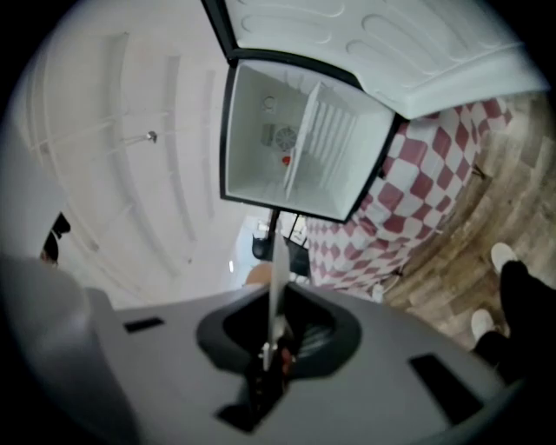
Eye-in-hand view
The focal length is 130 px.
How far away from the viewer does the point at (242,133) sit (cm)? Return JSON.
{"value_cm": 36.0}
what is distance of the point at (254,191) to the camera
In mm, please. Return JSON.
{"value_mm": 436}
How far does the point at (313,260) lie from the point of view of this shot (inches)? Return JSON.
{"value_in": 29.5}
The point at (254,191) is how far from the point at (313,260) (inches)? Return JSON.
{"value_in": 21.3}
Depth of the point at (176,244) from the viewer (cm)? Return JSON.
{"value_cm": 302.6}
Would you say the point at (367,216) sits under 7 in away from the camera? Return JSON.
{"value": false}
